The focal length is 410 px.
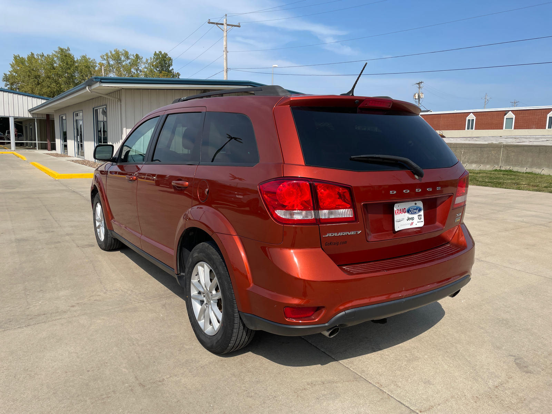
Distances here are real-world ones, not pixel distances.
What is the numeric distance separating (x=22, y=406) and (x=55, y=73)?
216 ft

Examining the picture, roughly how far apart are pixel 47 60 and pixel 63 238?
2463 inches

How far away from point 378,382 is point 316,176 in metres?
1.39

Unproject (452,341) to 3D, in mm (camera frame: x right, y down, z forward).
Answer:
(1370, 1038, 3191)

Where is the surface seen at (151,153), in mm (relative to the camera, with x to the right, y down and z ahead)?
(-1182, -512, 3906)

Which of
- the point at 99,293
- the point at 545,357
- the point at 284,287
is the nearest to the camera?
the point at 284,287

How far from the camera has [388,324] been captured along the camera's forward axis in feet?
11.3

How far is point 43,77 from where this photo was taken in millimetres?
57281

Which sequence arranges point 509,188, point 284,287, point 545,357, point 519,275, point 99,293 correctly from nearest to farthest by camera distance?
point 284,287, point 545,357, point 99,293, point 519,275, point 509,188

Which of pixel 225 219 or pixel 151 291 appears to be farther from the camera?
pixel 151 291

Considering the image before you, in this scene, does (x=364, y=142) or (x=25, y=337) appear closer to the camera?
(x=364, y=142)

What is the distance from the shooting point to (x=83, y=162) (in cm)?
2272

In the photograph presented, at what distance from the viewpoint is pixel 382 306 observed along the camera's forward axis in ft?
8.01

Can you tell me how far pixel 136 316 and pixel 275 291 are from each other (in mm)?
1719

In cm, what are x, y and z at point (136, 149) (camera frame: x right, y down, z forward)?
(-146, -60, 433)

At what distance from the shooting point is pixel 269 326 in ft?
7.95

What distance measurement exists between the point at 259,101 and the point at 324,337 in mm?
1841

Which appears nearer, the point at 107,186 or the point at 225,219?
the point at 225,219

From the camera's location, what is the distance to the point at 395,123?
2879mm

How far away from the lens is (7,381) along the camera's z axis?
256 cm

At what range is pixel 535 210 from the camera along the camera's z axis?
361 inches

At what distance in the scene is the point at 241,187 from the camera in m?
2.53

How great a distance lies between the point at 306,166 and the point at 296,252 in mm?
486
